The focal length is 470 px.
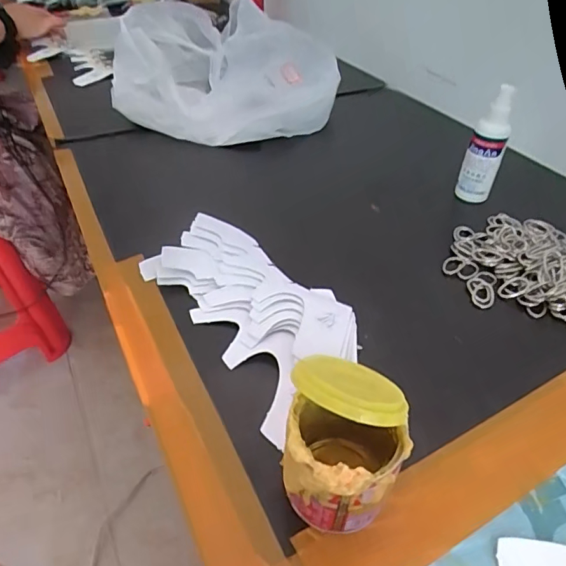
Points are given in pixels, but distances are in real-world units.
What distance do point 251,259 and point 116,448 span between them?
31.85 inches

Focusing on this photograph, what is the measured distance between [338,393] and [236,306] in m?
0.189

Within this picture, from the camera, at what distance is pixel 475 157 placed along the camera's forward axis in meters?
0.535

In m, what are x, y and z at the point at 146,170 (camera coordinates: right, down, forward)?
(-0.209, -0.172, 0.714)

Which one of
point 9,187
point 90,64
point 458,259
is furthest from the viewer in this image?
point 9,187

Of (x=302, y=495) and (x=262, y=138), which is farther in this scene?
(x=262, y=138)

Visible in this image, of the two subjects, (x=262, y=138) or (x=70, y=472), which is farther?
(x=70, y=472)

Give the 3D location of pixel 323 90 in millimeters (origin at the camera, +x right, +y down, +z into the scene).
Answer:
(62, -293, 711)

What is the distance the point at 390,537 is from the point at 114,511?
0.856 m

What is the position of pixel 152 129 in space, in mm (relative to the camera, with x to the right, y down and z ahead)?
(-190, -224, 681)

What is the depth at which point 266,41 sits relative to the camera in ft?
2.233

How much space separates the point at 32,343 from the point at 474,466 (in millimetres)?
1140

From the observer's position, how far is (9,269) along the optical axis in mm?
1088

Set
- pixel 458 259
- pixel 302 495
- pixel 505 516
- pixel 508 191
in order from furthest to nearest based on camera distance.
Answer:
pixel 508 191
pixel 458 259
pixel 505 516
pixel 302 495

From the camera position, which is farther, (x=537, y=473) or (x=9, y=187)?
(x=9, y=187)

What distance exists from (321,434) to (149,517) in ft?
2.611

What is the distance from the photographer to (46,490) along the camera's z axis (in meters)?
0.998

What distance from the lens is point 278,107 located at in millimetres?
657

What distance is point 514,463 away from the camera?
1.043 ft

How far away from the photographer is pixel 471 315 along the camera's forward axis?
430 millimetres

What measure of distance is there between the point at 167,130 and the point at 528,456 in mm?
599

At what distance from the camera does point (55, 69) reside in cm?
83.9

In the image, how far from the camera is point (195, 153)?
677mm
